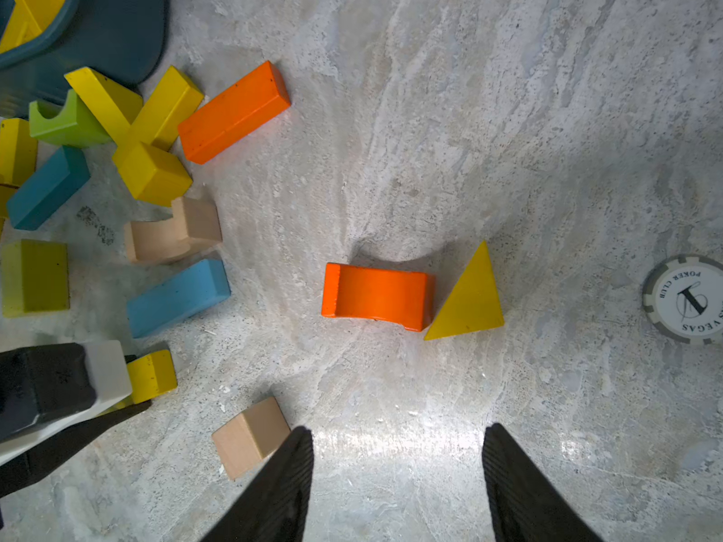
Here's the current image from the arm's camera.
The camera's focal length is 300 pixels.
Tell me the distance from the camera to the surface at column 399, row 171. No need to be exact.
0.20 m
Tell me the distance from the camera to the surface at column 325, row 128. No need to be exact.
0.22 m
Tell me the distance from the camera to the surface at column 93, row 375. No need to be exact.
0.17 m
Tell me the distance from the camera to the surface at column 57, row 25. No need to be exact.
0.23 m
